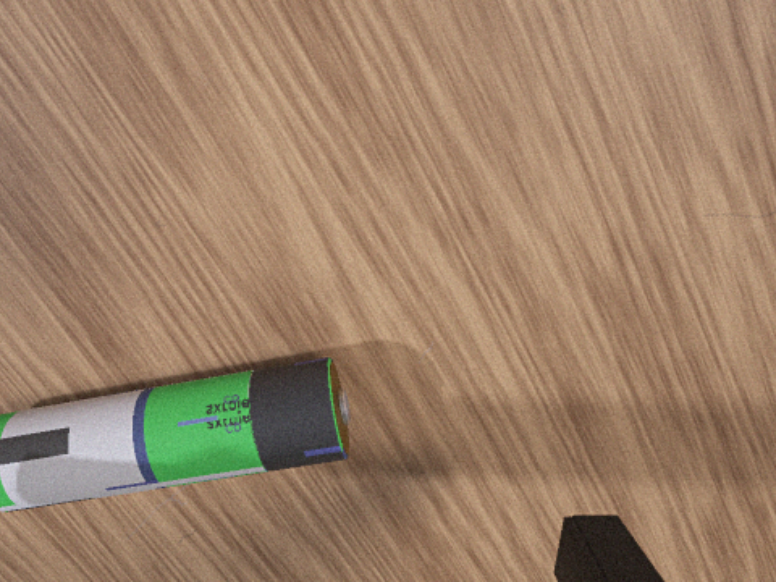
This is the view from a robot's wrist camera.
What move in the plane perpendicular to the gripper's axis makes the tool tip face the spot at <81, 156> head-on, in cm? A rough figure will do. Say it as you would aloud.
=> left three centimetres / up five centimetres
How far do I need to slide sideways to line up with the spot at <430, 485>, in cm? A rough figure will do. Say it as you would aloud.
=> right four centimetres
Quick sanity check: is the battery near <165, 437> closer than 1.2 centimetres to the end effector tips? Reply YES or NO.
=> NO
gripper pushed 6 centimetres where it points... still short of the spot at <81, 156>? Reply YES or NO.
=> NO
